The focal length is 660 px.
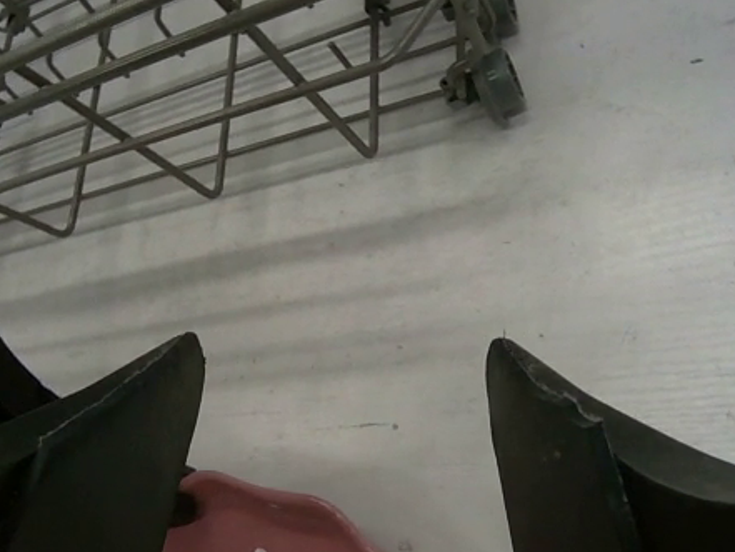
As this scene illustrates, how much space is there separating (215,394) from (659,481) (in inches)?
11.20

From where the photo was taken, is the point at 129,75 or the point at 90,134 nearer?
the point at 90,134

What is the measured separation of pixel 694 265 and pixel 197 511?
0.702 feet

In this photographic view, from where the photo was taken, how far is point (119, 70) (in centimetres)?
22.5

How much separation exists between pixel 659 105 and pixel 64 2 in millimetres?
440

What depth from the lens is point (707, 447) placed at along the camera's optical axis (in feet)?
0.74

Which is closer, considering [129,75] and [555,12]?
[555,12]

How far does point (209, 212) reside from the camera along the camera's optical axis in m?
0.38

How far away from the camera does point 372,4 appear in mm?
320

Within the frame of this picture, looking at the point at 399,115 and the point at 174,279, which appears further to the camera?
the point at 174,279

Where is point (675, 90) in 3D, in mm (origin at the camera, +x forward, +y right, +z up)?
(274, 130, 78)

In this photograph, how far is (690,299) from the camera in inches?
9.58

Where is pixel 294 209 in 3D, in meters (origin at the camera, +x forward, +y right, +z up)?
(0.348, -0.039, 0.035)

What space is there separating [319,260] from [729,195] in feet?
0.60

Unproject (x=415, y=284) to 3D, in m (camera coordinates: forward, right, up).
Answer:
(0.299, 0.022, -0.004)

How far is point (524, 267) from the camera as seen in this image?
27.8cm

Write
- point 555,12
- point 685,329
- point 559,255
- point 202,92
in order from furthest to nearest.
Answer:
1. point 202,92
2. point 555,12
3. point 559,255
4. point 685,329

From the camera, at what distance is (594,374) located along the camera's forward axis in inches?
9.86

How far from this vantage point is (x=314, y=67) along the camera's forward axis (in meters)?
0.36

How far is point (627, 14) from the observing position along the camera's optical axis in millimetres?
296

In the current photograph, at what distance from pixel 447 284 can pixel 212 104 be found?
0.20 metres

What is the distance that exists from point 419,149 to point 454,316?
0.09 m

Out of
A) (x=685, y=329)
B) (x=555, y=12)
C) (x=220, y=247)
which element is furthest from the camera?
(x=220, y=247)
